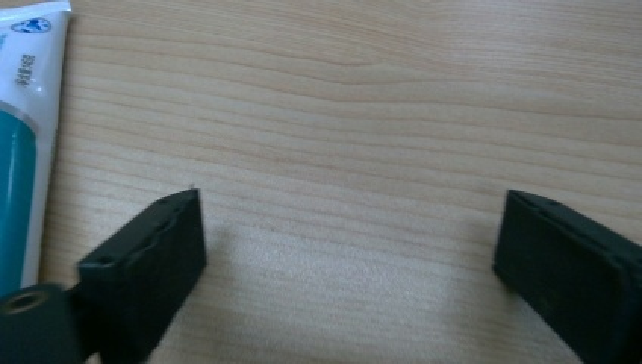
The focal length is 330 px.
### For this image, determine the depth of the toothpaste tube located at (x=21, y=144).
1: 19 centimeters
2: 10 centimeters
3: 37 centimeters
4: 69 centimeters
2

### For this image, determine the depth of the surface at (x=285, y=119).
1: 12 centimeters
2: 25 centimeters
1

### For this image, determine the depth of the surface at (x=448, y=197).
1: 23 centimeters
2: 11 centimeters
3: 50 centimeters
2

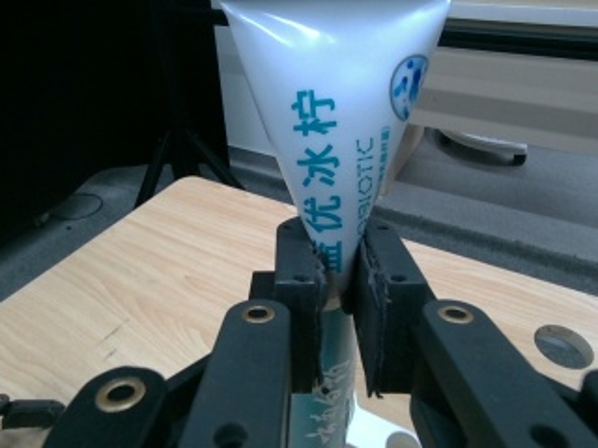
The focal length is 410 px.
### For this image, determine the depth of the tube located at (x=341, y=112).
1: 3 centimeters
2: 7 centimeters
2

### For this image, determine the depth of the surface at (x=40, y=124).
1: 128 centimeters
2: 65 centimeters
1

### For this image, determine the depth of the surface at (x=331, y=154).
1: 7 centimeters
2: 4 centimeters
1

